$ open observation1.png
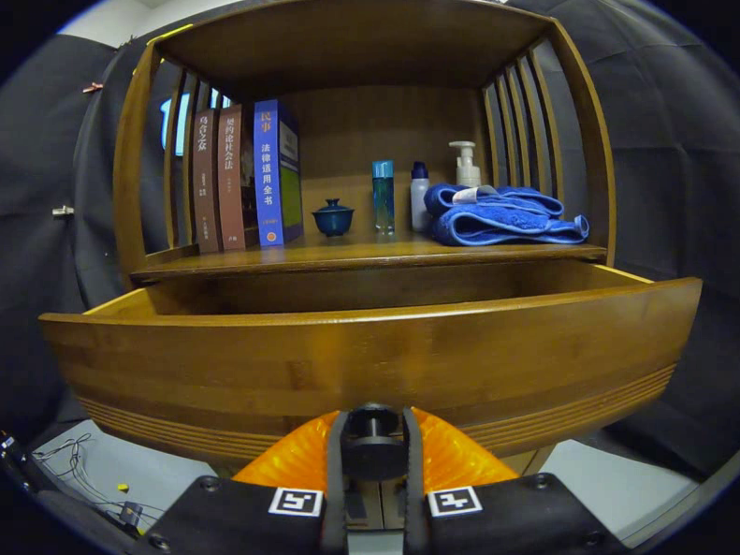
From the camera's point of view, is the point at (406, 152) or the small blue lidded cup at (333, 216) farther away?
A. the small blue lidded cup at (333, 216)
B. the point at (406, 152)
B
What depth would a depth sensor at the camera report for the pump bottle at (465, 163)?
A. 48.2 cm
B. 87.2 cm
A
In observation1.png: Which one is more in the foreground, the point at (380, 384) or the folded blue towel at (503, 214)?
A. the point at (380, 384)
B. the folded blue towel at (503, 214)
A
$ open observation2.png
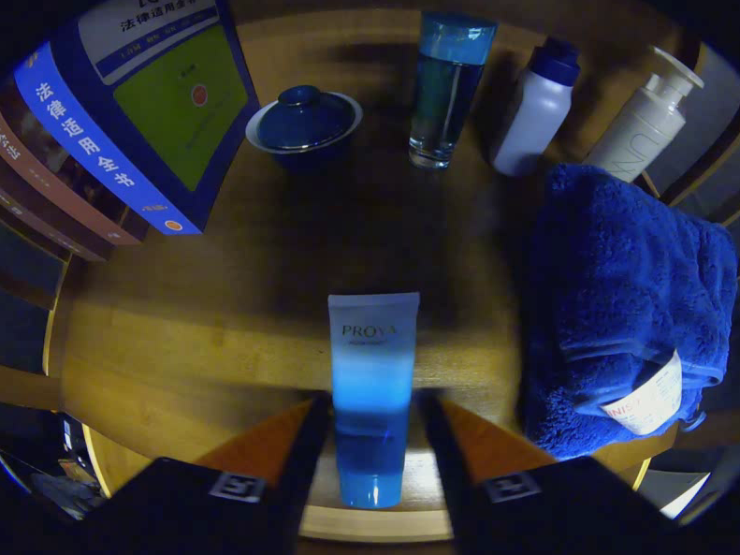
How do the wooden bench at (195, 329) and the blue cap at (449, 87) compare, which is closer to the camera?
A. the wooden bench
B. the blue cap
B
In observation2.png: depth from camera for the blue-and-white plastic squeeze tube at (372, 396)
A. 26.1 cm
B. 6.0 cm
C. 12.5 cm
C
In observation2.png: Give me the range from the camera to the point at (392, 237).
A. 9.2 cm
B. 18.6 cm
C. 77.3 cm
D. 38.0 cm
B
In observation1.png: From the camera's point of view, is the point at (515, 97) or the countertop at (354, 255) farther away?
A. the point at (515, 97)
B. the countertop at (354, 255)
A
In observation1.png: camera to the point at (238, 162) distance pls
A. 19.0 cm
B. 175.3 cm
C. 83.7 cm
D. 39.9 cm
D
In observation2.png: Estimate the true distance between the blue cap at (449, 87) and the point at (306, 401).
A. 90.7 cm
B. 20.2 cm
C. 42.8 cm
B
